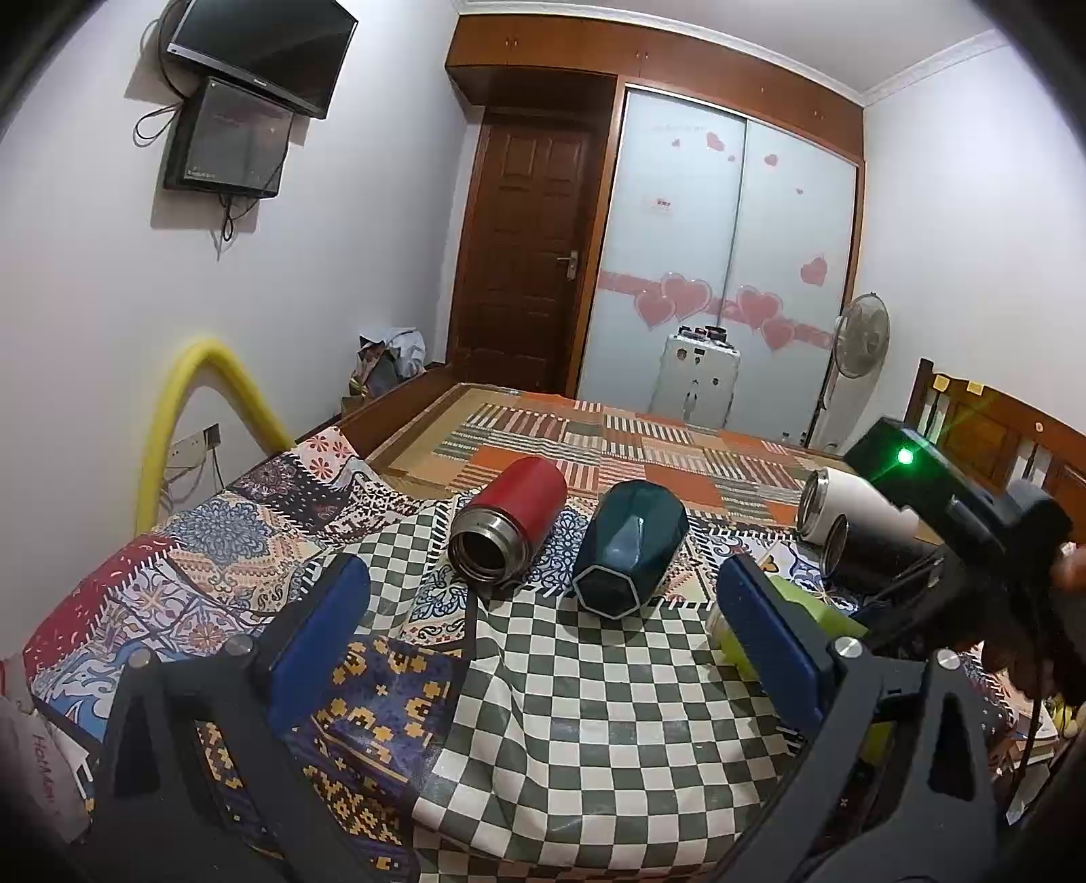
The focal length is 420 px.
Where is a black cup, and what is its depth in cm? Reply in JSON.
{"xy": [873, 551], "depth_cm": 27.1}
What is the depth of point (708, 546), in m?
0.357
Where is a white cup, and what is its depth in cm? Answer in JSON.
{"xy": [856, 500], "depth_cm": 32.3}
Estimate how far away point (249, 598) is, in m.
0.263
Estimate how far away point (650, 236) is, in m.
1.940
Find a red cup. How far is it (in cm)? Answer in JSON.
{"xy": [510, 527], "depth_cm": 25.8}
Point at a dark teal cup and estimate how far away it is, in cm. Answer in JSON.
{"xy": [632, 547], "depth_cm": 24.3}
